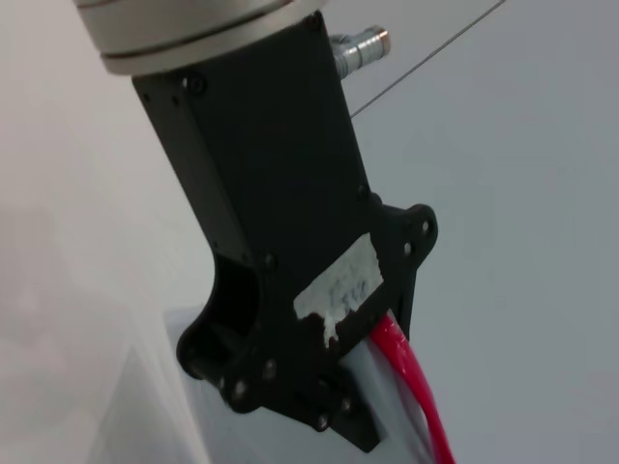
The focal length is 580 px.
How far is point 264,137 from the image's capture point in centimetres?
12.6

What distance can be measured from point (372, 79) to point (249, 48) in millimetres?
428

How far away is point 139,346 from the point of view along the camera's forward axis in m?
0.319

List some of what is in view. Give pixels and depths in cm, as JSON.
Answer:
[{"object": "zipper", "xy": [410, 386], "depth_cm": 16.7}]

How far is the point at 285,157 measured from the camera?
130 millimetres

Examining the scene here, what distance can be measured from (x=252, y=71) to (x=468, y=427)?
0.338 m

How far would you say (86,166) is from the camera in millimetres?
344

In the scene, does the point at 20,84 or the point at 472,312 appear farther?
the point at 472,312

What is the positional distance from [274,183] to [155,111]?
1.16 inches

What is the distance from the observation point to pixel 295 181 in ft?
0.440

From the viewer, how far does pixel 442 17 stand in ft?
1.645

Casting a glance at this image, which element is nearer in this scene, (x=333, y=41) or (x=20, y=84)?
(x=333, y=41)

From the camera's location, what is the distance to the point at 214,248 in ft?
0.480

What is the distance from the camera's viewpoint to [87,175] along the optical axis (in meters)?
0.342

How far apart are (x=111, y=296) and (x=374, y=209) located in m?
0.215

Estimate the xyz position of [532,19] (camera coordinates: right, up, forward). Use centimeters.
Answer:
(16.6, 16.4, 45.3)

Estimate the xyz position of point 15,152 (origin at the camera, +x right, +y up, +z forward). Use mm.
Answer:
(-161, 44, 318)

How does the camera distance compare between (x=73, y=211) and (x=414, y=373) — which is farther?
(x=73, y=211)
